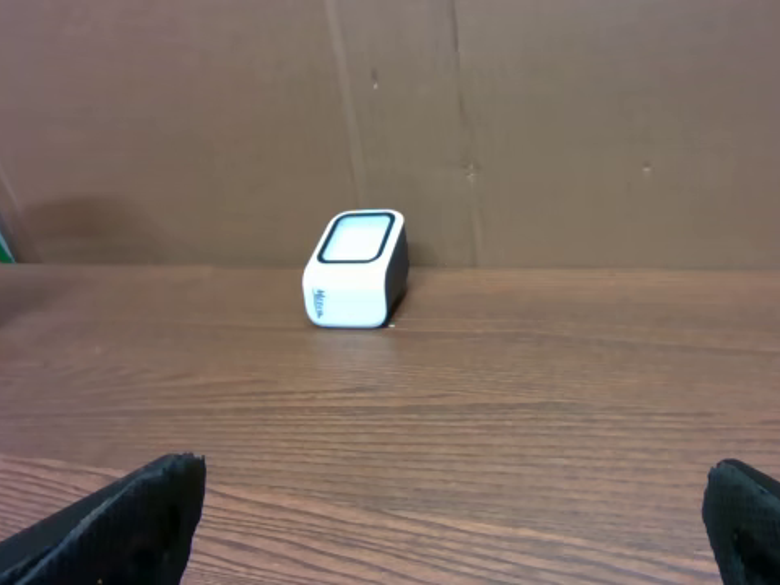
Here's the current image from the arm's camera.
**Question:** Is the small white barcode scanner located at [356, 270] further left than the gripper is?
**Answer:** Yep

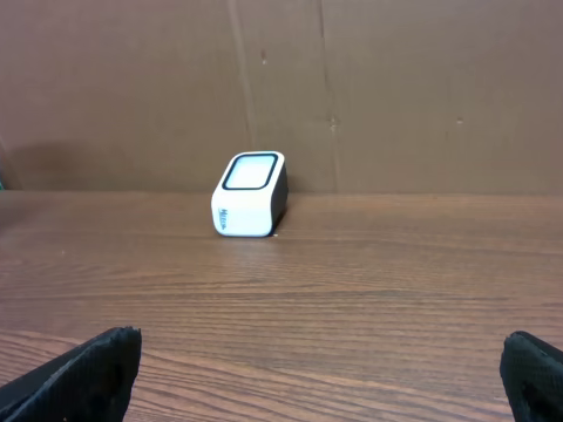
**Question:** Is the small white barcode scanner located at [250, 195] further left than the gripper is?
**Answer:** Yep

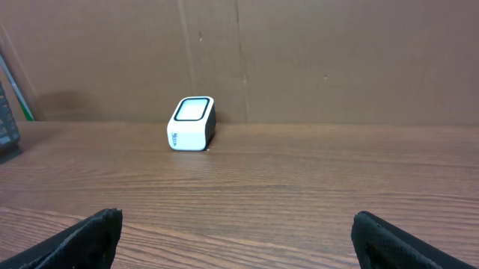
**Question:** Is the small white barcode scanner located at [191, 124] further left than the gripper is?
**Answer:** Yep

